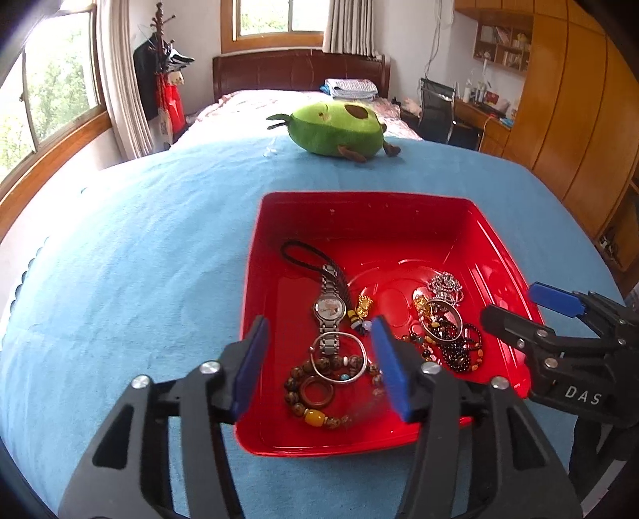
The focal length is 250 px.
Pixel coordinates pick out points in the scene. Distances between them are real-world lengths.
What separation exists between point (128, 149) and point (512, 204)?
2053 mm

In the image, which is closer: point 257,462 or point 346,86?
point 257,462

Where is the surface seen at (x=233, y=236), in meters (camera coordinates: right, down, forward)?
(-0.109, -0.033, 0.292)

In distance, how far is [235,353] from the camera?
86 mm

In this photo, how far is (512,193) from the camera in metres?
0.430

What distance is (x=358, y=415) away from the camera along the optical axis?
167 millimetres

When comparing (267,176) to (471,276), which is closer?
(471,276)

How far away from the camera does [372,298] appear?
0.796 ft

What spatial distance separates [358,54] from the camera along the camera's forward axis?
5.812ft

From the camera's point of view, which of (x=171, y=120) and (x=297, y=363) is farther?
(x=171, y=120)

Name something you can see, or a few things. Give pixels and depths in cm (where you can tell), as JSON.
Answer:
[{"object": "small gold charm", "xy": [364, 306], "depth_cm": 23.3}, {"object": "silver bangle", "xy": [338, 358]}, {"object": "brown bead bracelet", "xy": [316, 395]}, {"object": "silver watch", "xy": [330, 310], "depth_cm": 22.3}, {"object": "black cord", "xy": [304, 256]}, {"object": "red tray", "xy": [360, 208], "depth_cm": 26.5}]

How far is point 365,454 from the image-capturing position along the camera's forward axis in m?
0.146

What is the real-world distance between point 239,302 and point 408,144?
1.713 ft

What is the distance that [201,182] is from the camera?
38.0 cm

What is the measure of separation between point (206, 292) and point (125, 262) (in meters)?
0.151

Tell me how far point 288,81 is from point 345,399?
261.3 cm

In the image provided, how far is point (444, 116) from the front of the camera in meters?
1.668

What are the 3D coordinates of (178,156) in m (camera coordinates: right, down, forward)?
(-0.334, -0.249, 0.468)
